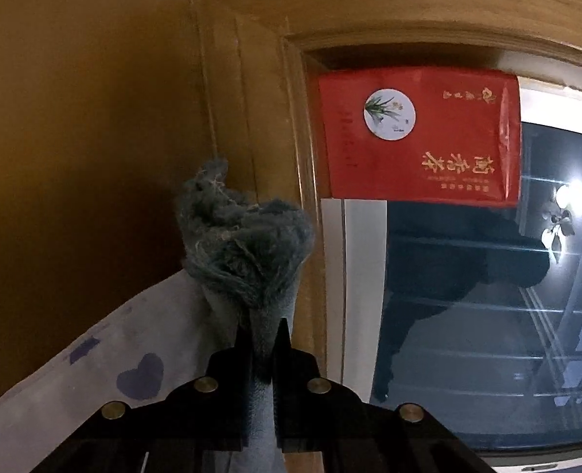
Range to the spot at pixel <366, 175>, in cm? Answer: roughly 27.9 centimeters
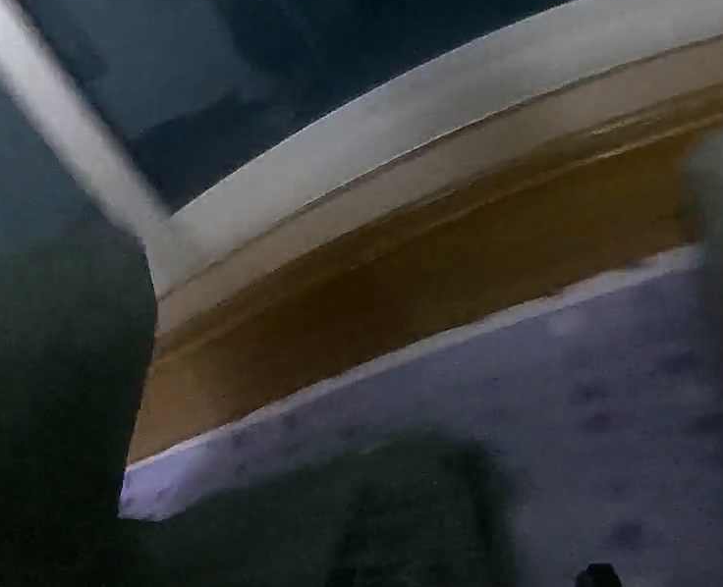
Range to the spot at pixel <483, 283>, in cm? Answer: roughly 30.7 centimeters
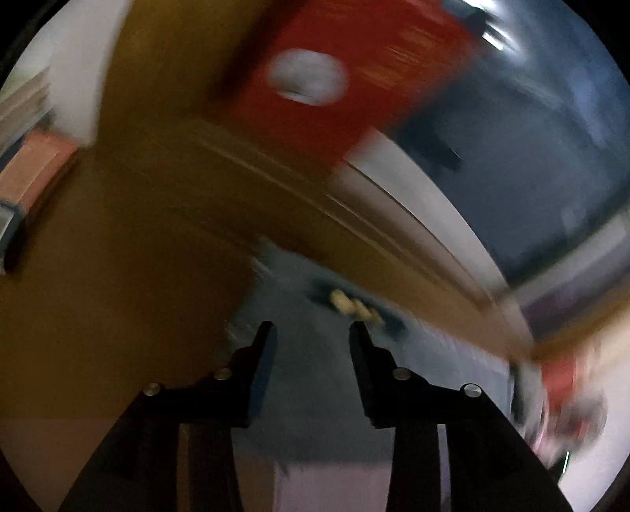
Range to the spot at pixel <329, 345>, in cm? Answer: roughly 20.4 centimeters
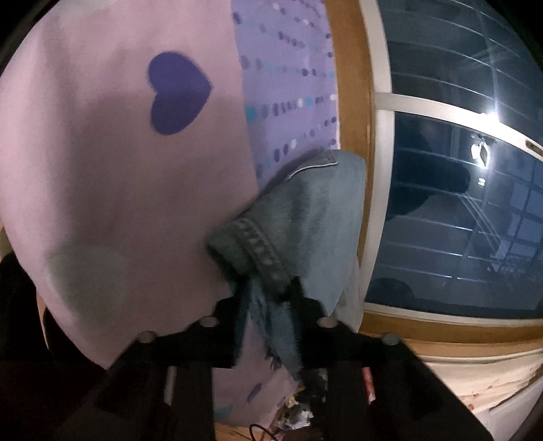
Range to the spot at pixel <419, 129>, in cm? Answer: roughly 36.8 centimeters
